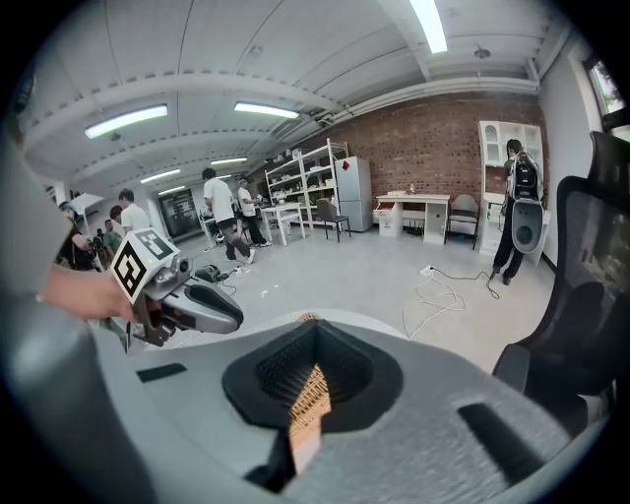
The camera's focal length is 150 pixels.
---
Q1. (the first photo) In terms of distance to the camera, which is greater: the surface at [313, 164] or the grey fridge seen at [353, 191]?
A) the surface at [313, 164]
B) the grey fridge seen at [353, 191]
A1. A)

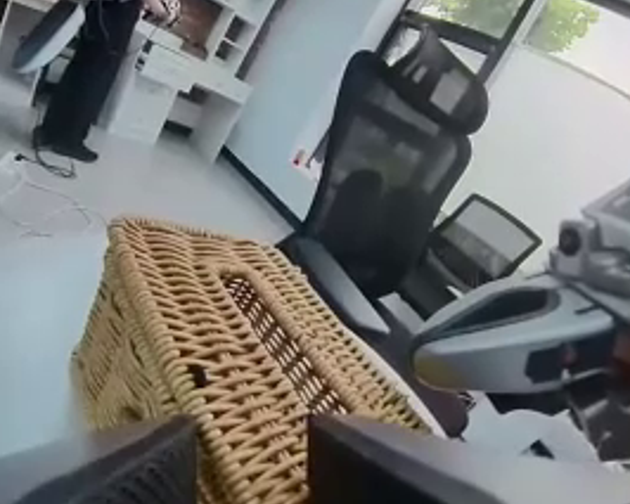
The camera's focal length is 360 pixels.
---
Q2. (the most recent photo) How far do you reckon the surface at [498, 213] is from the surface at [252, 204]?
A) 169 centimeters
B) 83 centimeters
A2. A)

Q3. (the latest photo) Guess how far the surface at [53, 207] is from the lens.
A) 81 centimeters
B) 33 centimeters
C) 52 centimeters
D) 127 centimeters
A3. D)

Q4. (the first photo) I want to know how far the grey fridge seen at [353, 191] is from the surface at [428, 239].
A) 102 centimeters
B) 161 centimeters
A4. B)

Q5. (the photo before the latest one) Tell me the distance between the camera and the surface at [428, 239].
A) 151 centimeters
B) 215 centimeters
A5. B)

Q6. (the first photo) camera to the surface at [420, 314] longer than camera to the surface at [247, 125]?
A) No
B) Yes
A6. A)

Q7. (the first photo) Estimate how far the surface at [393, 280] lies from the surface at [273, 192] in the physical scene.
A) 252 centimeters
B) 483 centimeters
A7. B)

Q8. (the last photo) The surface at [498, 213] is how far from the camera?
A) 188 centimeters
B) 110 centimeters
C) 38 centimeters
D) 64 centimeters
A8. A)

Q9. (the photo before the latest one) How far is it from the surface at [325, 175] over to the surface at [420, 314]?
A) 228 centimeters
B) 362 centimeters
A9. B)

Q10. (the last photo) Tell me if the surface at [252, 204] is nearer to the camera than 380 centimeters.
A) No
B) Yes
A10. B)

